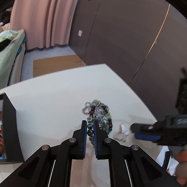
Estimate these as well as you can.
### Any idea how far the white table seen at 48,100 is from the dark wall seen at 131,43, in inches?
26.1 inches.

### Given the white table seen at 48,100 and the dark wall seen at 131,43, return the one closer to the camera.
The white table.

### Camera-to-pink-white butterfly brooch seen at 122,131 range, in inches?
6.8 inches.

